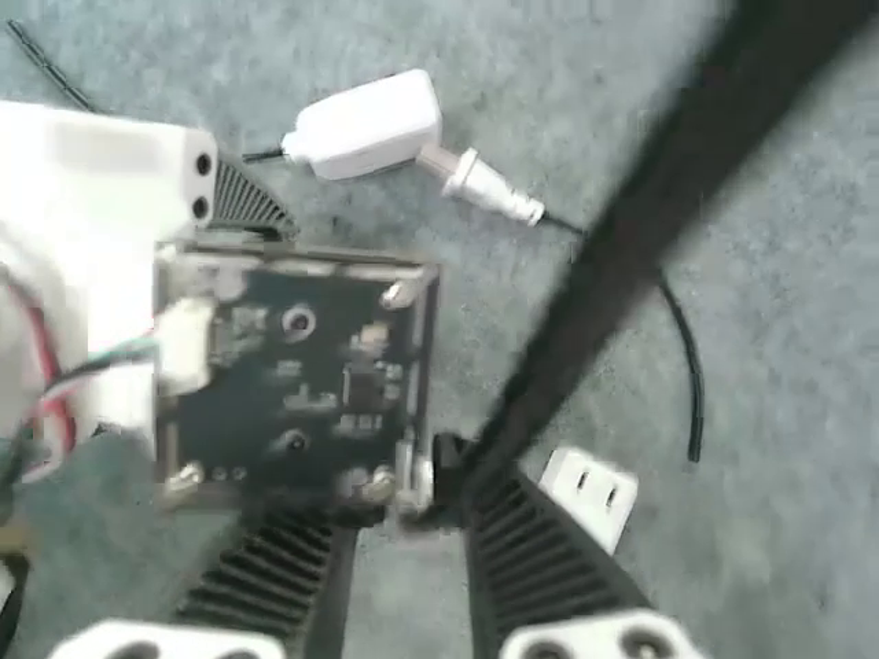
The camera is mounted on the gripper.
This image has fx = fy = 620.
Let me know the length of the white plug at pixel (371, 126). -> About 61 mm, I think.
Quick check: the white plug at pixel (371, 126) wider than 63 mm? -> Nope
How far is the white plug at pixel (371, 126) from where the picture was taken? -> Maybe 220 mm.
